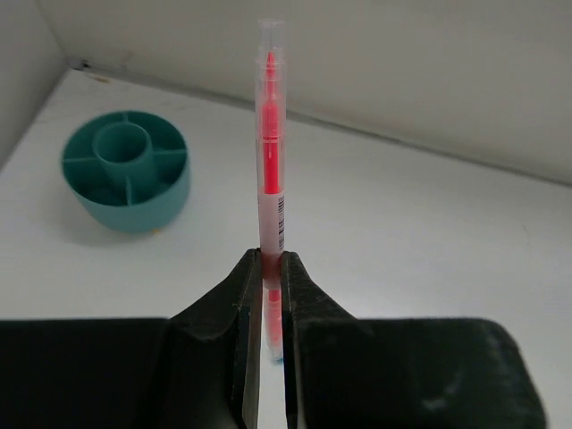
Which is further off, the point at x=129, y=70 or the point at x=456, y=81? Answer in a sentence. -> It's the point at x=129, y=70.
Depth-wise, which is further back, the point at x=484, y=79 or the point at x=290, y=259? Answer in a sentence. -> The point at x=484, y=79 is more distant.
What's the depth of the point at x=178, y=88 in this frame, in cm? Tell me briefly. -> Approximately 62.8 cm.
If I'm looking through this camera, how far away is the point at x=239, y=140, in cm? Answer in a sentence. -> It's about 58.8 cm away.
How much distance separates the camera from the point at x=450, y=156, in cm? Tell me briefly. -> About 66.1 cm.
